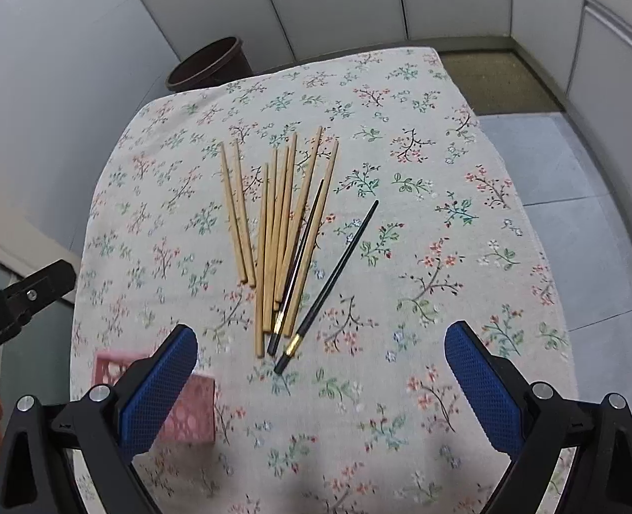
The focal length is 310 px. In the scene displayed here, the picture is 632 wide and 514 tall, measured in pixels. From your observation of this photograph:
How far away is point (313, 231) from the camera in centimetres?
31.7

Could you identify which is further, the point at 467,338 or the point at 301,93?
the point at 301,93

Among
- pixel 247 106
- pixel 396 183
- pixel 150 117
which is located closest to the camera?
pixel 396 183

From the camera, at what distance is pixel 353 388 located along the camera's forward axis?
9.56 inches

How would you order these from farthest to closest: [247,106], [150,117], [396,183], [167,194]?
[150,117], [247,106], [167,194], [396,183]

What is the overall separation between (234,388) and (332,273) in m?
0.15

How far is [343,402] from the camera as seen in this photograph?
23.9 centimetres

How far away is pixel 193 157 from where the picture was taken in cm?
43.9

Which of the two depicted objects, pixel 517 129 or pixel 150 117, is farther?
pixel 517 129

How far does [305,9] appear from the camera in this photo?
73.9cm

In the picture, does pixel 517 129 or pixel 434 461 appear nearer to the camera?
pixel 434 461

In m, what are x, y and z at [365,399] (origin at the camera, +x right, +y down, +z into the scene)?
(0.040, 0.118, 0.236)

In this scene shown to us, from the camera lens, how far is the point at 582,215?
0.51 meters

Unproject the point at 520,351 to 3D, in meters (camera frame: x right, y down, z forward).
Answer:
(0.170, 0.081, 0.208)

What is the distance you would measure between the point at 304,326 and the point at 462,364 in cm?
19.4

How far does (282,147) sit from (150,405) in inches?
14.54

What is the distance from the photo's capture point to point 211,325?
310 millimetres

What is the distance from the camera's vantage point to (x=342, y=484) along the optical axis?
0.673 feet

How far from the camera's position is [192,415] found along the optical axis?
0.23 m

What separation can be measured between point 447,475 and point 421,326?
133 mm

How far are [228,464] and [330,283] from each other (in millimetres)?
206

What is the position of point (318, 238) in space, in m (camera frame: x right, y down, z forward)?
(0.003, -0.019, 0.318)

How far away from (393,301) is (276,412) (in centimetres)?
14.4
